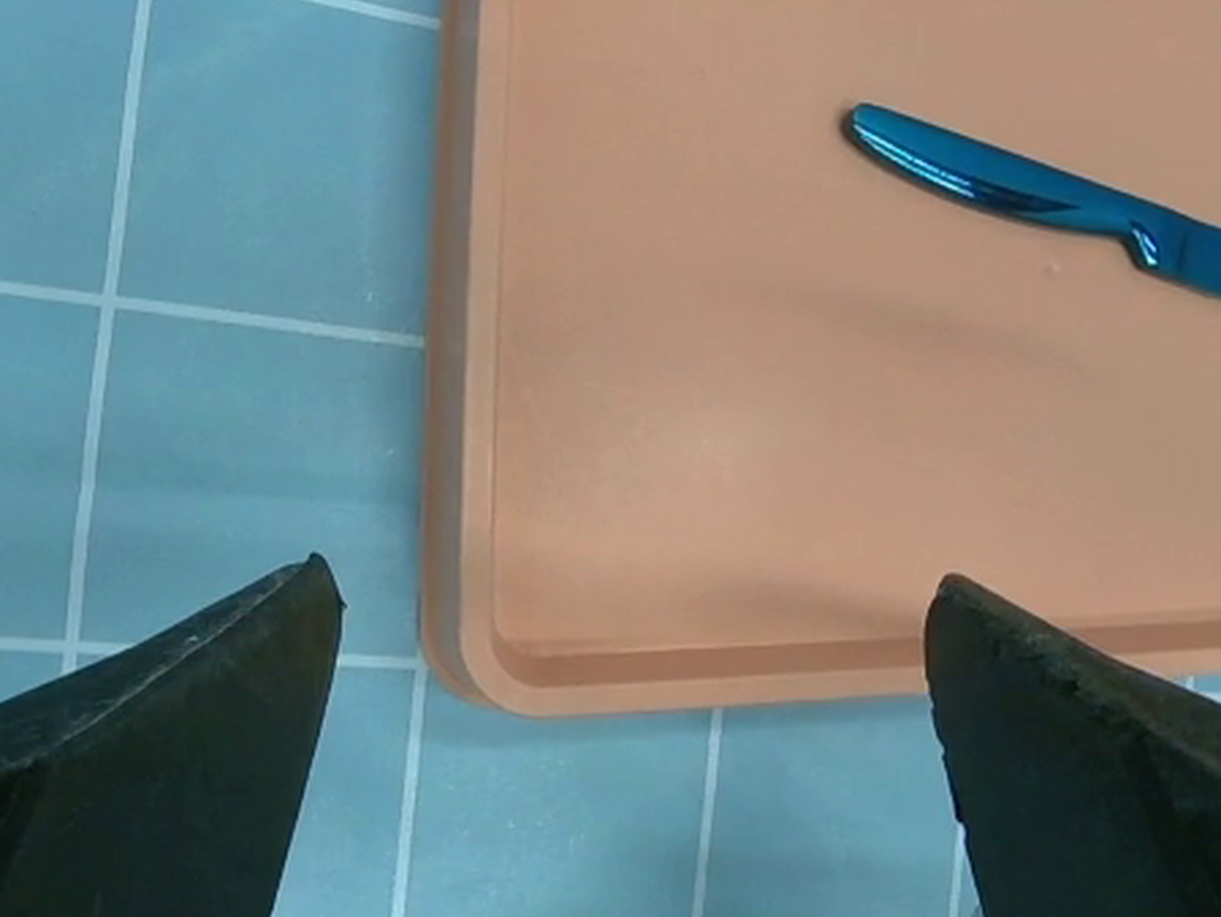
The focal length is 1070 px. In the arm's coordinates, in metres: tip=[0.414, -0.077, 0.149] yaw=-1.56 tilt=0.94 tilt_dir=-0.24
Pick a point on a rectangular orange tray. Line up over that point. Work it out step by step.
Rectangular orange tray: pixel (755, 386)
Spot straight below the gripper: (500, 556)
Offset right in the picture ~ 0.070 m
Offset up in the picture ~ 0.042 m
Picture right, in the arm's axes = (cos(yaw), sin(yaw)) = (cos(-1.56), sin(-1.56)) = (0.011, -1.000)
Picture up, in the arm's axes = (-sin(yaw), cos(yaw)) = (1.000, 0.011)
Move = offset right * picture right + offset up * picture up = 0.070 * (0.011, -1.000) + 0.042 * (1.000, 0.011) = (0.043, -0.070) m
Goal = tip + move = (0.414, -0.077) + (0.043, -0.070) = (0.457, -0.147) m
Distance to move = sqrt(0.043**2 + (-0.070)**2) = 0.082 m
Lined up to begin with (within 0.02 m)? 0.082 >= 0.02, so no
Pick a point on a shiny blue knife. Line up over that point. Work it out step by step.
Shiny blue knife: pixel (1203, 256)
Spot straight below the gripper: (500, 556)
Offset right in the picture ~ 0.213 m
Offset up in the picture ~ 0.085 m
Picture right, in the arm's axes = (cos(yaw), sin(yaw)) = (cos(-1.56), sin(-1.56)) = (0.011, -1.000)
Picture up, in the arm's axes = (-sin(yaw), cos(yaw)) = (1.000, 0.011)
Move = offset right * picture right + offset up * picture up = 0.213 * (0.011, -1.000) + 0.085 * (1.000, 0.011) = (0.087, -0.212) m
Goal = tip + move = (0.414, -0.077) + (0.087, -0.212) = (0.501, -0.289) m
Distance to move = sqrt(0.087**2 + (-0.212)**2) = 0.229 m
Lined up to begin with (within 0.02 m)? 0.229 >= 0.02, so no
